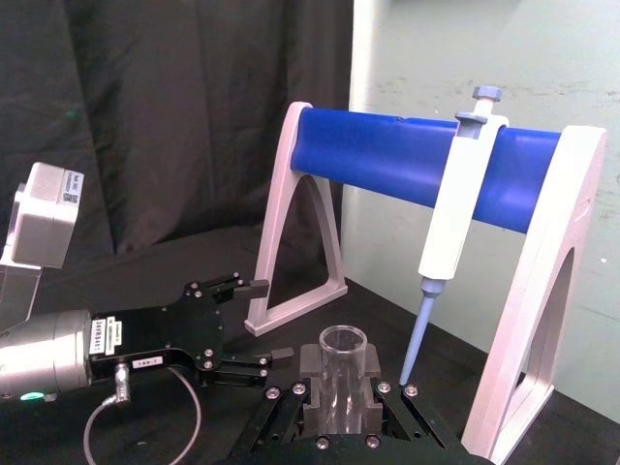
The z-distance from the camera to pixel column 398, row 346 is nineteen inches.
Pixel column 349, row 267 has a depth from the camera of forty-three inches.
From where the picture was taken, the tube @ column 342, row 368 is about five inches away.
